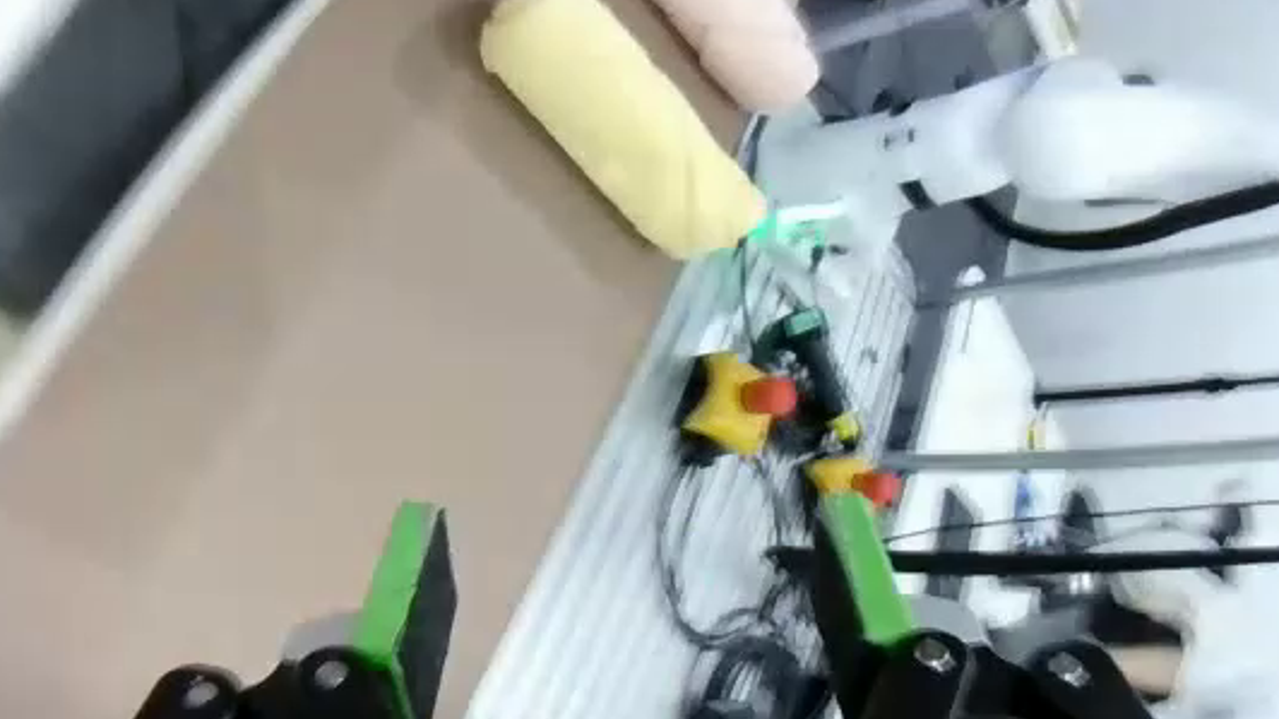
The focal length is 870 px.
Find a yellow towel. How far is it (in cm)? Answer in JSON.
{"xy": [556, 44], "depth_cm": 49.7}
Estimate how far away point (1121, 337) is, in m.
2.491
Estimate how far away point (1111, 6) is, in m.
2.982
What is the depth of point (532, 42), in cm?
49.4
